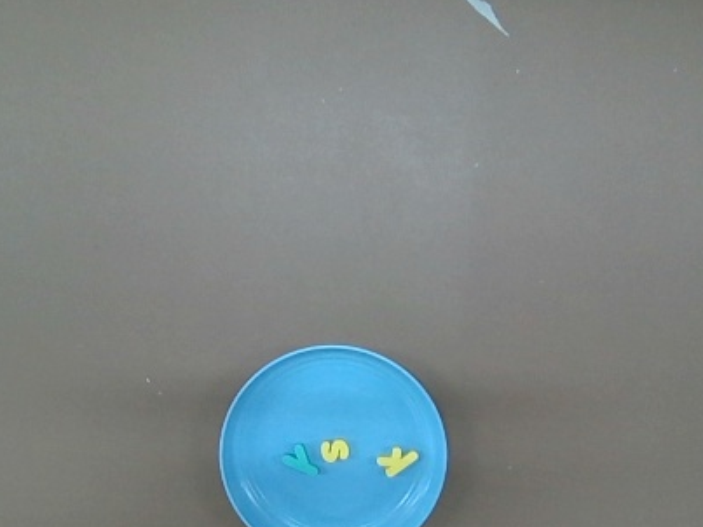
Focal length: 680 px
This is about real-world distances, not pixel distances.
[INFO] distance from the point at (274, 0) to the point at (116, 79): 0.150 m.
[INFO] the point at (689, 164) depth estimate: 0.588 m.
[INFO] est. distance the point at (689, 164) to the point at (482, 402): 0.272 m.
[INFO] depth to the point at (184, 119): 0.593 m.
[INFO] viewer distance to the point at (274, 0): 0.590 m.
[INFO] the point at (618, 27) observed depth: 0.587 m.
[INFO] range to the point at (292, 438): 0.594 m.
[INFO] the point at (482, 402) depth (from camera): 0.595 m.
